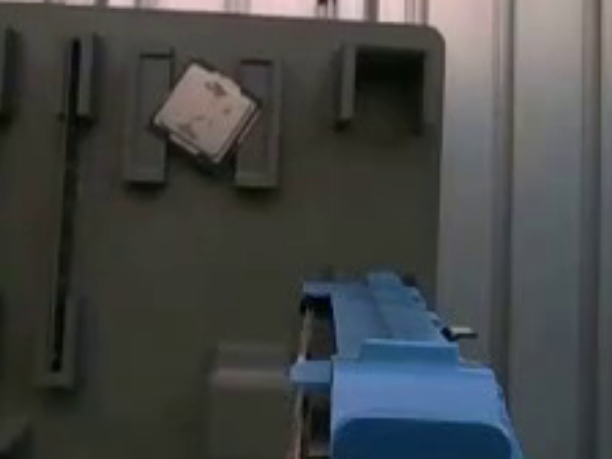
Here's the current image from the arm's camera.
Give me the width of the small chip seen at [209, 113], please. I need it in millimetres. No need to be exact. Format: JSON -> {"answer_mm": 35}
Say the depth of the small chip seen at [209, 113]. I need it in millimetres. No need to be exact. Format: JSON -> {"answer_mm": 454}
